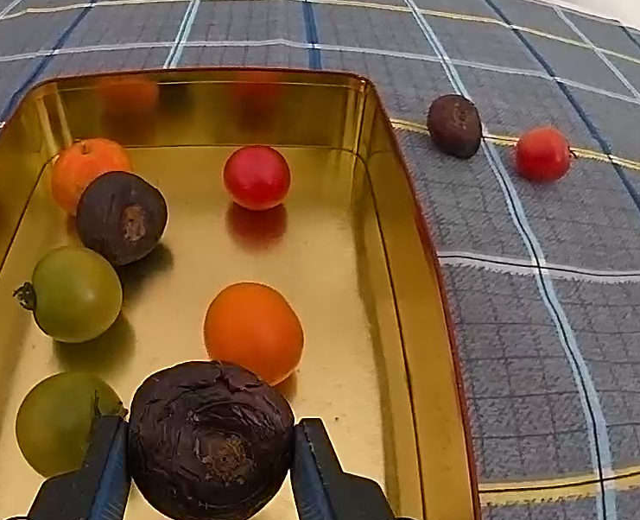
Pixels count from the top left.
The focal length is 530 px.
Depth to the checked cloth at <595, 365>, please. Give it in mm. Answer in a sentence.
The camera sees the checked cloth at <595, 365> at a depth of 211 millimetres.
Tell me whether the gold tin at <414, 262> is closer to the camera than the dark fruit at <454, 125>.
yes
Range to the table at <638, 193>, in mm? Answer in a sentence.
The z-distance from the camera to the table at <638, 193> is 309 millimetres.
Need depth of point <419, 276> from the camera. Give it in mm. Answer in a sentence.
The scene depth at point <419, 276> is 187 millimetres.
